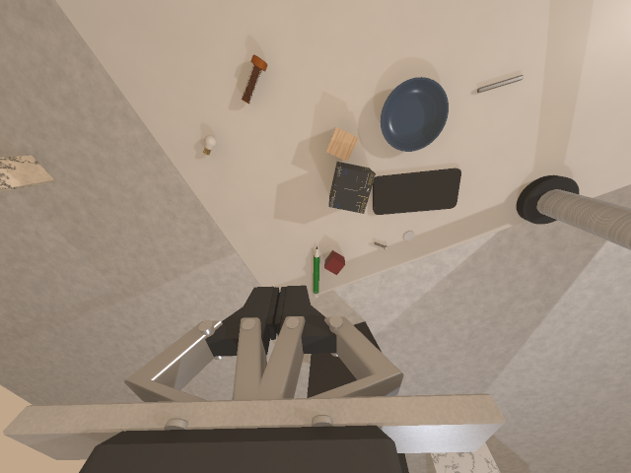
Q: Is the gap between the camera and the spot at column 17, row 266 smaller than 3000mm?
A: yes
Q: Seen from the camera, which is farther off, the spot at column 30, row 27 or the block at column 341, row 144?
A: spot at column 30, row 27
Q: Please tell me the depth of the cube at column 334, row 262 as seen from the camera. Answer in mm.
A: 476
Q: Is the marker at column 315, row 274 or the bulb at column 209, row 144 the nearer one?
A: bulb
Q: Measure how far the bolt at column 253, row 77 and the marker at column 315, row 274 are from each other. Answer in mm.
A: 392
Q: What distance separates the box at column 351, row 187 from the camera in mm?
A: 368
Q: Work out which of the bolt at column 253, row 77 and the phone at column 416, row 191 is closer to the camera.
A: bolt
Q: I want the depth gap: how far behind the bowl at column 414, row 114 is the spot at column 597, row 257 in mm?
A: 1032
